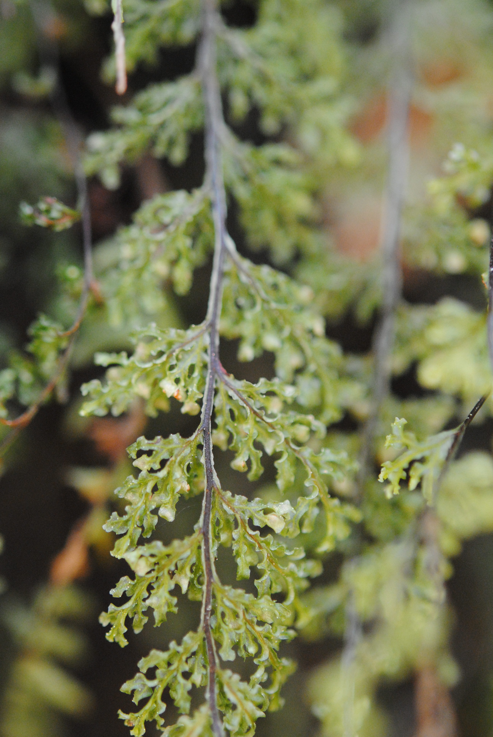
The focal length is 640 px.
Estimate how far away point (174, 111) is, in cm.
11.1
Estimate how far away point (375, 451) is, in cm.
11.7
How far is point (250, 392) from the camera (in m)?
0.084
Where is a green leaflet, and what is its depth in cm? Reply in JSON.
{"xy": [285, 440], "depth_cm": 8.4}
